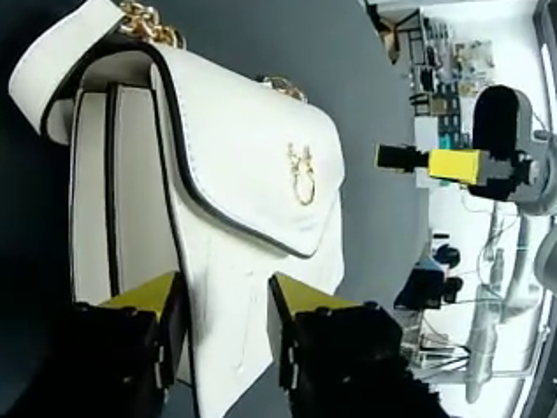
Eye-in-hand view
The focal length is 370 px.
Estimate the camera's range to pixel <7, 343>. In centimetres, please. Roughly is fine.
11
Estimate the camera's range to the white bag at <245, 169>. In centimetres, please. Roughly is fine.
14
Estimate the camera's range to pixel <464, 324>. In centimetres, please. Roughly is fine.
491
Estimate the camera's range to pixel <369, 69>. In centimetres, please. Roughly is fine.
66
